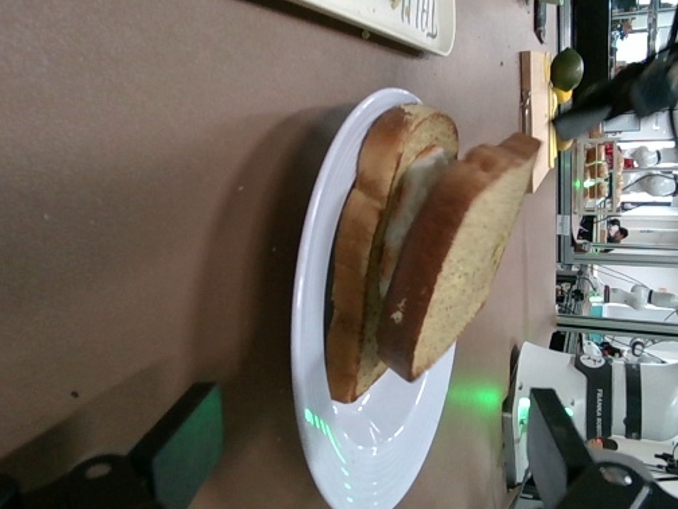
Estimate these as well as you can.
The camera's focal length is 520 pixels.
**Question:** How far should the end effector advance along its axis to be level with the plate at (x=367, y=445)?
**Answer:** Estimated 94 mm.

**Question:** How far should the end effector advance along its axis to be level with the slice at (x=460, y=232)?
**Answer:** Estimated 45 mm.

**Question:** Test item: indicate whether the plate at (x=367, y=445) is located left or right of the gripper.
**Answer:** Looks like left.

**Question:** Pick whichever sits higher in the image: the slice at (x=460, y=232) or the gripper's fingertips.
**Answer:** The slice at (x=460, y=232) is higher in the image.

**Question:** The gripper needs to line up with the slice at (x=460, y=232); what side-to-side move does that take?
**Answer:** It's 30 mm right.

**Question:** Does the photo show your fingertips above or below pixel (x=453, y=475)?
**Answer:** The fingertips appear above pixel (x=453, y=475) in the photo.

